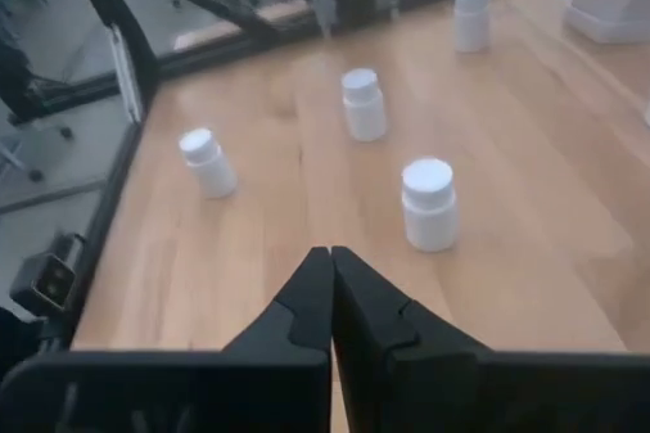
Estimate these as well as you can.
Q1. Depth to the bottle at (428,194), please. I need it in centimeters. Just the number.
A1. 30

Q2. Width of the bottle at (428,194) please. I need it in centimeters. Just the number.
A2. 4

